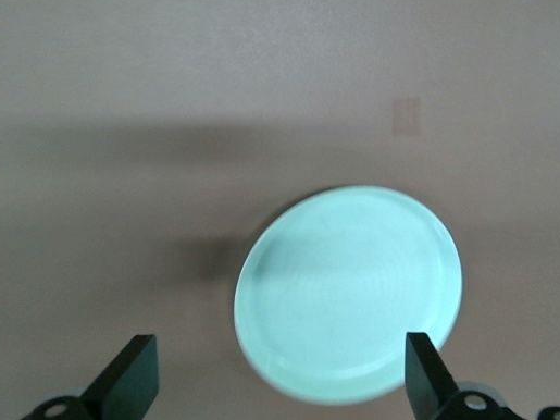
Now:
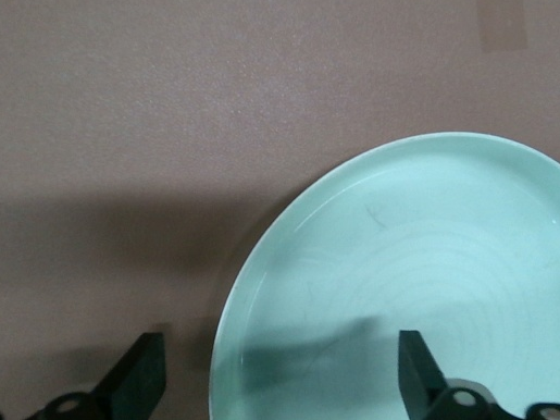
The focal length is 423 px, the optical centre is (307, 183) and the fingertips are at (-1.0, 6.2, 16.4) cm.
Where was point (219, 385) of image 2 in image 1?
[242, 276]
